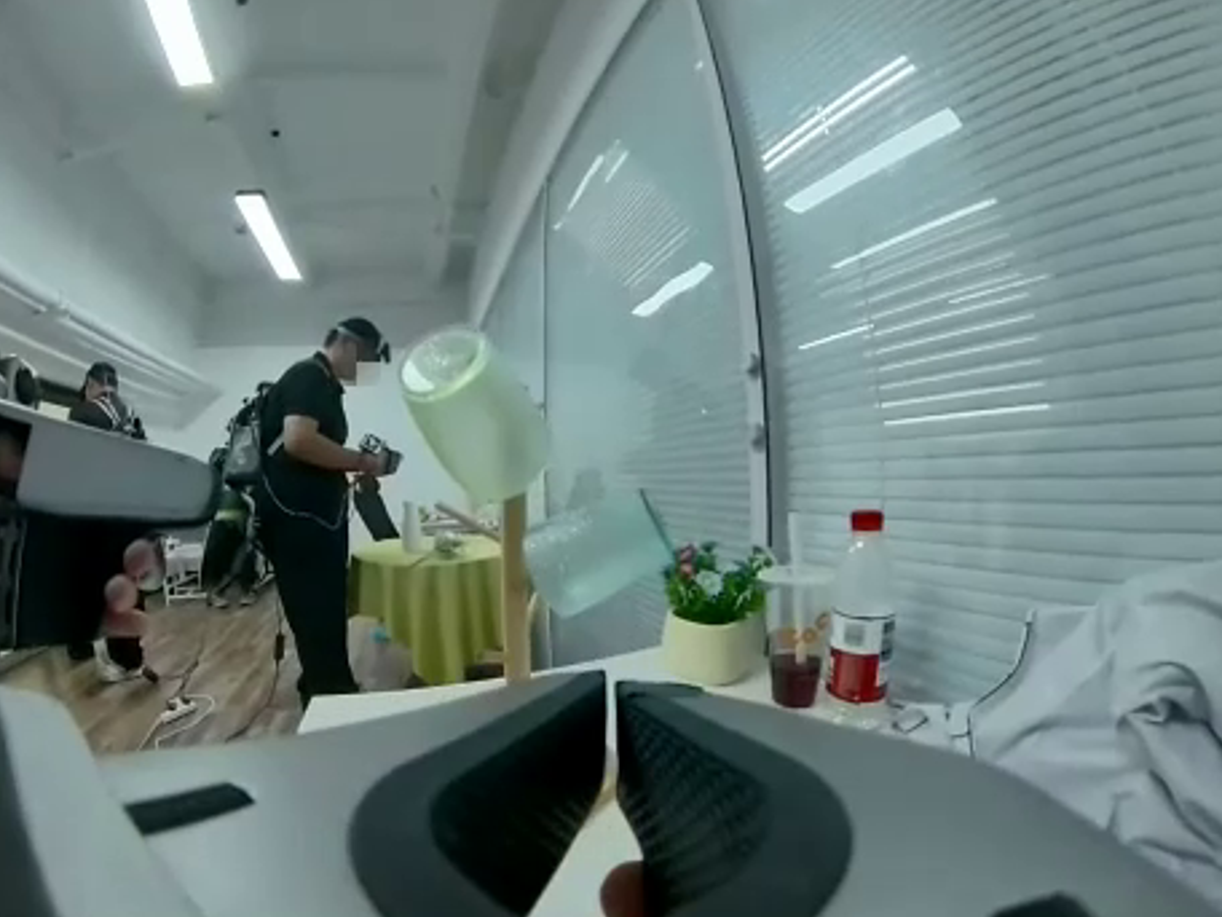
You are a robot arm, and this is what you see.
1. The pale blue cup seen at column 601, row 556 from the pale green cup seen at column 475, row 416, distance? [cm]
~13.8 centimeters
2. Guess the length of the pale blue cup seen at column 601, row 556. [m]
~0.099 meters
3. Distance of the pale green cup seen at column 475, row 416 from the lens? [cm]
~21.1 centimeters
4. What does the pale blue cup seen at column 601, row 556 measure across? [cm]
~7.0 centimeters
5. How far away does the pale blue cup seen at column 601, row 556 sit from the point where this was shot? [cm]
~29.0 centimeters
